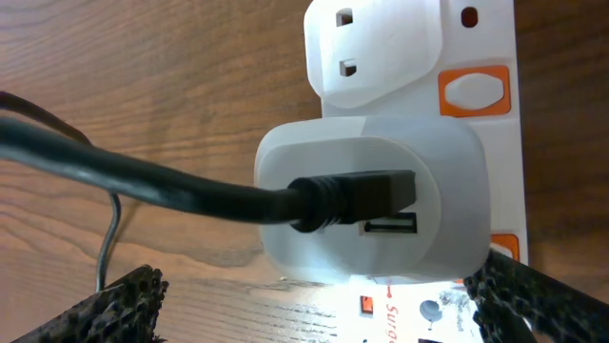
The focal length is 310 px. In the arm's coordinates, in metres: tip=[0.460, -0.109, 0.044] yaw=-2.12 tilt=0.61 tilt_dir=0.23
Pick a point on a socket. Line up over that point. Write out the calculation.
Socket: pixel (409, 48)
Going straight down, the gripper lands at: (301, 283)
Offset right in the image ~ 0.029 m
Offset up in the image ~ 0.074 m
Image right, in the arm's axes = (cos(yaw), sin(yaw)) = (cos(-2.12), sin(-2.12)) = (-0.522, -0.853)
Image up, in the arm's axes = (-sin(yaw), cos(yaw)) = (0.853, -0.522)
Move = offset right * image right + offset up * image up = 0.029 * (-0.522, -0.853) + 0.074 * (0.853, -0.522) = (0.048, -0.063) m
Goal = tip + move = (0.460, -0.109) + (0.048, -0.063) = (0.508, -0.172) m
Distance to move = sqrt(0.048**2 + (-0.063)**2) = 0.079 m
Lined up before the move (within 0.02 m)? 0.079 >= 0.02, so no
